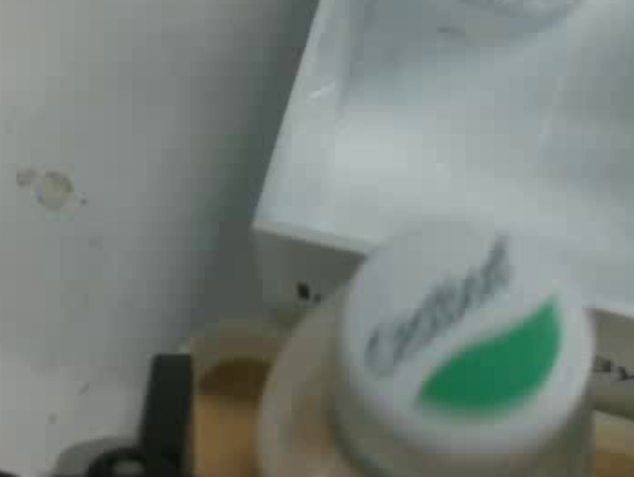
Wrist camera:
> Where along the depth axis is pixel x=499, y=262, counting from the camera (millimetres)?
It's 146 millimetres away.
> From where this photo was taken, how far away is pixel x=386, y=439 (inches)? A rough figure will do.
Its depth is about 6 inches.
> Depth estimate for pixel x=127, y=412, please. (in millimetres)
About 332 millimetres from the camera.
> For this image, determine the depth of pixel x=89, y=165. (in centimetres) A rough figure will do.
Roughly 36 centimetres from the viewpoint.
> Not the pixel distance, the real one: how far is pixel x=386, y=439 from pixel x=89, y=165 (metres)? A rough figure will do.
Estimated: 0.23 metres.
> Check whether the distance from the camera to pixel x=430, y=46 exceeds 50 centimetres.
Nope
